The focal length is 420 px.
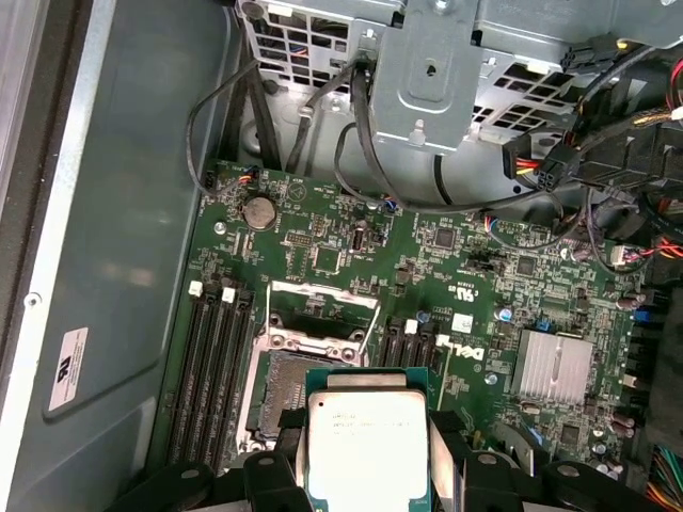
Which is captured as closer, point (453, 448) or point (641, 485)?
point (453, 448)

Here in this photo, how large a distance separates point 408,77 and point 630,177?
5.04 inches

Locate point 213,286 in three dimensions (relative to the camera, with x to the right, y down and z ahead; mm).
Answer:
(-83, 16, 274)

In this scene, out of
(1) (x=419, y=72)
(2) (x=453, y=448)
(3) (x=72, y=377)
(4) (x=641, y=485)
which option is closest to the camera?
(2) (x=453, y=448)

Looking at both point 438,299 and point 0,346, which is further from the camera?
point 438,299

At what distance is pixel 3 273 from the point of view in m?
0.124

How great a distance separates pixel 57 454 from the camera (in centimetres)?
16.7

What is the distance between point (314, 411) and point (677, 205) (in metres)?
0.272

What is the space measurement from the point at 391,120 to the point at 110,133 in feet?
0.393

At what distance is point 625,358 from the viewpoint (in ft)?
0.938

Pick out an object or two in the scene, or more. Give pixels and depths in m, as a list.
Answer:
- metal drive cage (438, 63): 0.201 m
- finned heat sink (552, 365): 0.273 m
- cpu cover (321, 293): 0.279 m

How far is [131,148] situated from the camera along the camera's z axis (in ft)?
0.583

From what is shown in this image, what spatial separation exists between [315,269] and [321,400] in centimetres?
14.0

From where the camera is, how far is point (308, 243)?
279mm

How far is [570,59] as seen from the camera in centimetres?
20.0

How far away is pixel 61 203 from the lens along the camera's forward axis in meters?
0.127

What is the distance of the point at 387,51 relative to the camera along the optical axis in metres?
0.200

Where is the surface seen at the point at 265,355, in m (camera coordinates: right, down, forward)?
(-0.050, 0.061, 0.275)
